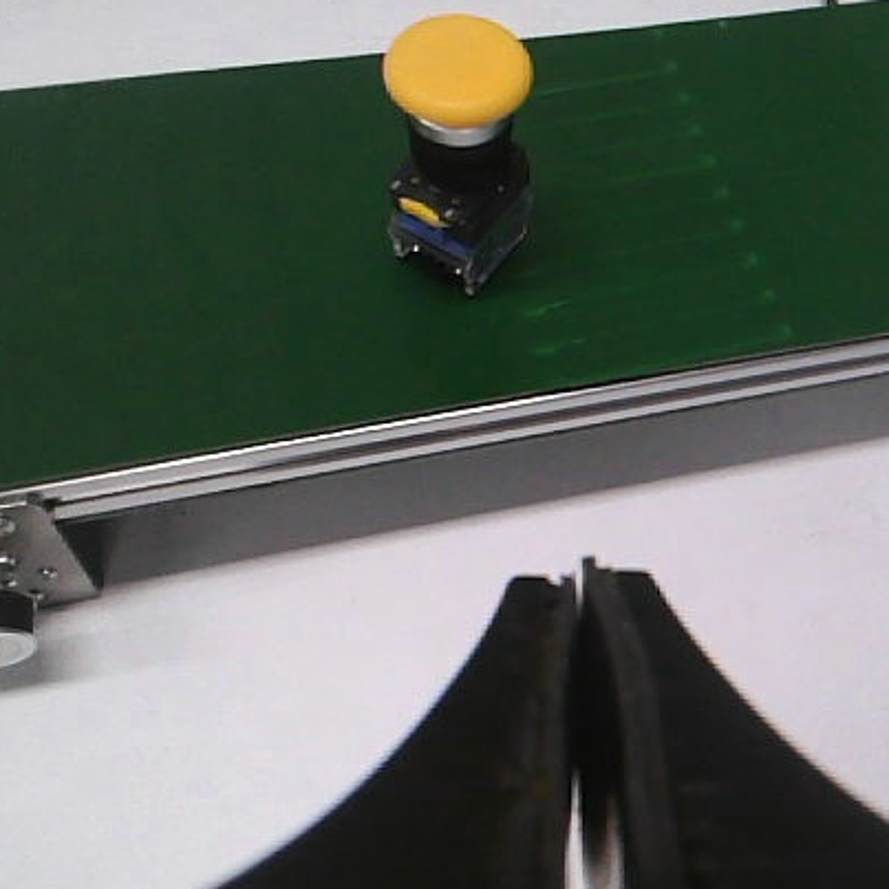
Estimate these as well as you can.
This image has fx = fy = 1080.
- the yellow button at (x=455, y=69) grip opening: 4 centimetres
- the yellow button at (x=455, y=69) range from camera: 28 centimetres
